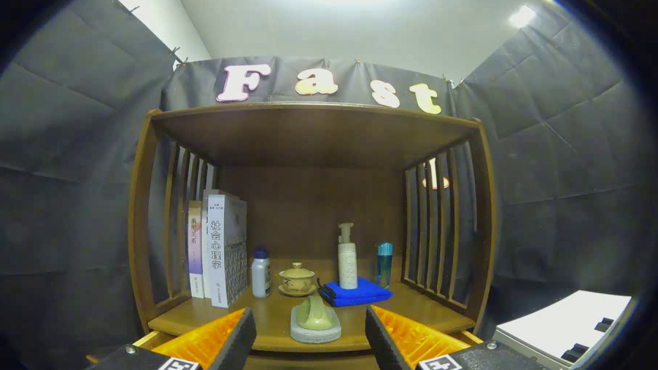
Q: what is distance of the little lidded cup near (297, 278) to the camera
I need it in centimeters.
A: 47
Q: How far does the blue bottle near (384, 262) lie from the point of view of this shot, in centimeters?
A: 54
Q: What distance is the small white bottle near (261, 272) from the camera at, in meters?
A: 0.46
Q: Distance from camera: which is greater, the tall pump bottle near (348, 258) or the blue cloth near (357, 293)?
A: tall pump bottle
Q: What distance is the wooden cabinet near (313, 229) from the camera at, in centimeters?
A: 63
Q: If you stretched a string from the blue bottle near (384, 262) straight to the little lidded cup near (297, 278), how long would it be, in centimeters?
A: 21
